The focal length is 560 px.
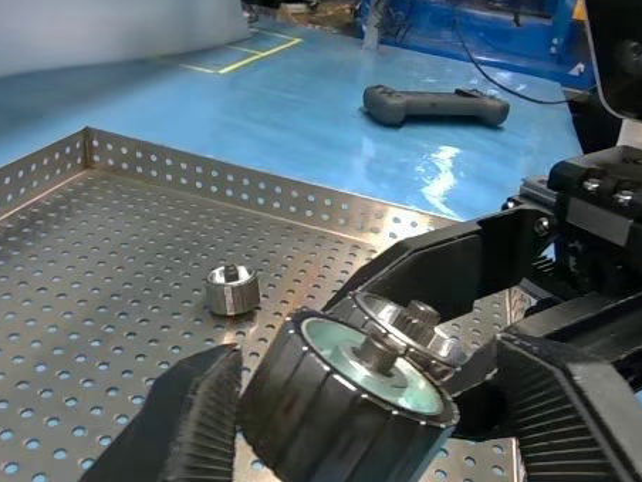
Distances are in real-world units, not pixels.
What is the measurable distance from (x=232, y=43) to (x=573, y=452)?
3.513 feet

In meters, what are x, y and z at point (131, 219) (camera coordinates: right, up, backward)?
(-0.149, 0.016, -0.440)

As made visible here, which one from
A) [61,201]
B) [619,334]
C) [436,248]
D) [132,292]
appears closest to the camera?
[619,334]

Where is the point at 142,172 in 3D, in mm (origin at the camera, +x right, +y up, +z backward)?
(-158, 60, -499)

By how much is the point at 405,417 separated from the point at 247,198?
409mm

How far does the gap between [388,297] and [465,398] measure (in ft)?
0.13

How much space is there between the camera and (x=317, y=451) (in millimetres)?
93

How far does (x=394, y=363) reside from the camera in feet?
0.35

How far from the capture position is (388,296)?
0.15 metres

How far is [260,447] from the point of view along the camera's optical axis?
9.9 centimetres

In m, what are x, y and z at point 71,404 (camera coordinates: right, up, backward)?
(-0.128, -0.084, -0.278)

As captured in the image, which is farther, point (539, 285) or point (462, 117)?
point (462, 117)

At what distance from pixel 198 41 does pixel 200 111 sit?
357 mm

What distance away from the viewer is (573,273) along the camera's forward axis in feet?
0.55

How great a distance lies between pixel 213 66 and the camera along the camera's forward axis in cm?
90.9

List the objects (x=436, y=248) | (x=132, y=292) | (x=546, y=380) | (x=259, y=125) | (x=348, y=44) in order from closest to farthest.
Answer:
(x=546, y=380) → (x=436, y=248) → (x=132, y=292) → (x=259, y=125) → (x=348, y=44)

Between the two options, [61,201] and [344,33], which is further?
[344,33]

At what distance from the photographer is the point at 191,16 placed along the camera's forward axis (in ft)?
3.24

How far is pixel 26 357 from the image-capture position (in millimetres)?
298

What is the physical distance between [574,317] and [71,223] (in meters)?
0.38

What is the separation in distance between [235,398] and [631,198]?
116 millimetres

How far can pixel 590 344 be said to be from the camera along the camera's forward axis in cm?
12.3

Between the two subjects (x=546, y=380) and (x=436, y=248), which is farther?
(x=436, y=248)
